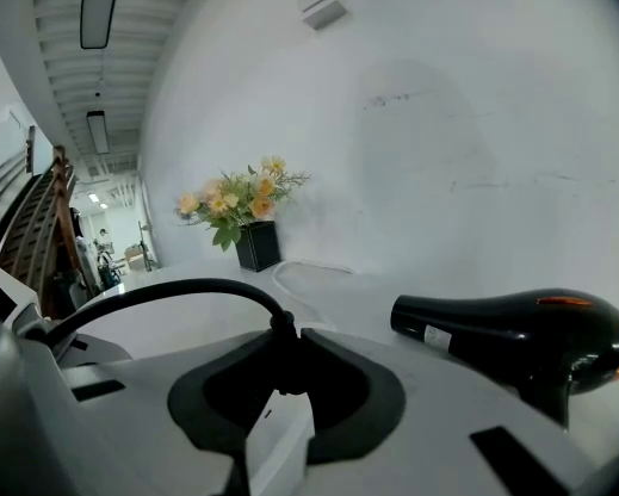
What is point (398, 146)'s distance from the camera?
26.2 centimetres

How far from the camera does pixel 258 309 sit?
0.984 feet

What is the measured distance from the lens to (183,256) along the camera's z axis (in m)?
1.32

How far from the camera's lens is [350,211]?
0.35 meters

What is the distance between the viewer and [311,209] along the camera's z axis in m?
0.41

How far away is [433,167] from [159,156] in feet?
5.90

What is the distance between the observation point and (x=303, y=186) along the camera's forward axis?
0.40m

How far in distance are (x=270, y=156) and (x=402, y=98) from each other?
0.33 m

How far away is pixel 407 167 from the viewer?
0.877 feet

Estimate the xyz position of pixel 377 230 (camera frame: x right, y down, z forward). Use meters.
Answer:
(0.130, -0.032, 0.334)

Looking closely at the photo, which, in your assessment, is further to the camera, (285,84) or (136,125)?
(136,125)

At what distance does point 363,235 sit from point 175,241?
164.0 centimetres

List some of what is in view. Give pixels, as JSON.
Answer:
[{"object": "strip", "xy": [280, 451]}, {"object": "black plug", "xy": [283, 359]}]

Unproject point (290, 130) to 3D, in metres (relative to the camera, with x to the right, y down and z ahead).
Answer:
(-0.039, -0.274, 0.368)

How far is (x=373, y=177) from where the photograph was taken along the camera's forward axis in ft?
1.00

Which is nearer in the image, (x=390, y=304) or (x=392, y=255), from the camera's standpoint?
(x=390, y=304)

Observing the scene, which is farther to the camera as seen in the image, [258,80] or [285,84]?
[258,80]

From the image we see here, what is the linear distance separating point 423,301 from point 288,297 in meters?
0.22
